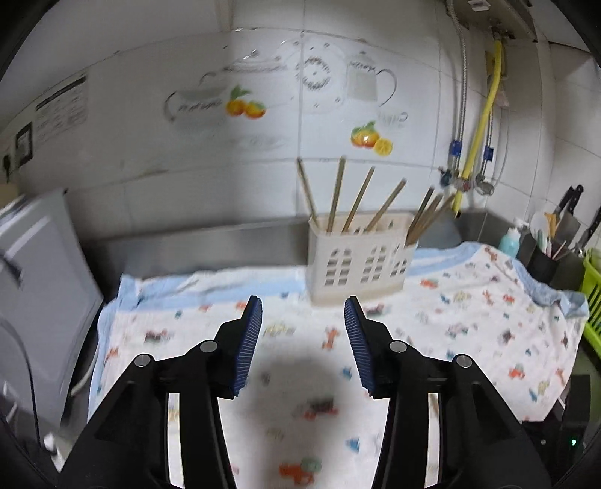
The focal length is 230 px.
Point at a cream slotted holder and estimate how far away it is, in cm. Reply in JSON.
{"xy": [368, 265], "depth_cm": 36.4}
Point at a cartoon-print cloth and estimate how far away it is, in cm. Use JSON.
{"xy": [303, 423], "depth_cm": 21.2}
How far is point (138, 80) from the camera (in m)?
0.240
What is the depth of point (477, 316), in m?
0.349
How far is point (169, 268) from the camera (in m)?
0.395
